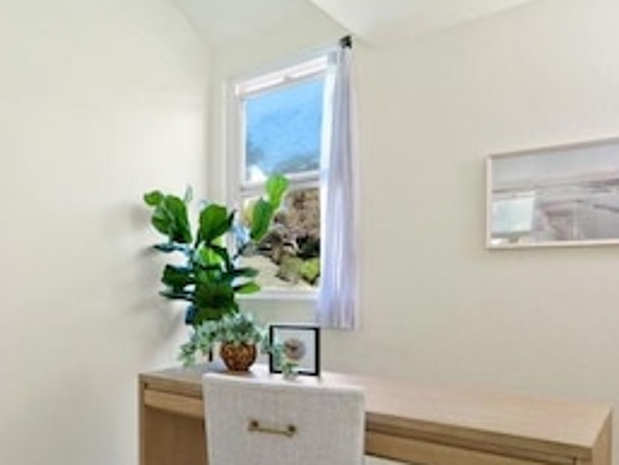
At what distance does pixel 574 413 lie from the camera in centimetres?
193

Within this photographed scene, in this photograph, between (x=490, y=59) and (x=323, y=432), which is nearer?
(x=323, y=432)

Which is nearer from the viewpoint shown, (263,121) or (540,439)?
(540,439)

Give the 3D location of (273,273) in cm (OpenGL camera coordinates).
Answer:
(-25, -25, -349)

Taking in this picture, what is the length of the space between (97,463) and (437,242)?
2.01 meters

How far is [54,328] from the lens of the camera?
2.59 metres

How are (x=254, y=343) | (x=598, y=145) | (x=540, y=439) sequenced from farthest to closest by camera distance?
(x=598, y=145) → (x=254, y=343) → (x=540, y=439)

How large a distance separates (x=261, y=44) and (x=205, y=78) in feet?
1.34

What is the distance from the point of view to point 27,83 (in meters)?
2.54

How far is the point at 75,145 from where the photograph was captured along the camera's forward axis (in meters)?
2.76

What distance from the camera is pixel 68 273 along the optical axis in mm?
2682

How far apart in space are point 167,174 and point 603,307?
7.02 ft

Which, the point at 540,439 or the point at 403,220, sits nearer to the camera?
the point at 540,439

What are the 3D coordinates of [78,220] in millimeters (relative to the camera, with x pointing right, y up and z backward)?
(-1164, 67, -2744)

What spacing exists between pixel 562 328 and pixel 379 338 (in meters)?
0.75

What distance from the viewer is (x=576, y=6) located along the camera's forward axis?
2.79 meters

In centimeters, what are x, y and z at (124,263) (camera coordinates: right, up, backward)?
(-101, -17, -300)

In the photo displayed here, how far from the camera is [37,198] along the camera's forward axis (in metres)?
2.54

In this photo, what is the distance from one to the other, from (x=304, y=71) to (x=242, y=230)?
0.95 metres

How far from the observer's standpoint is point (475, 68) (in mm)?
2954

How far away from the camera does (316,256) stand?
336 cm

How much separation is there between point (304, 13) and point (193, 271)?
1525 mm

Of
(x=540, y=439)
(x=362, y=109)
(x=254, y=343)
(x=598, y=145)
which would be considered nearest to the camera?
(x=540, y=439)
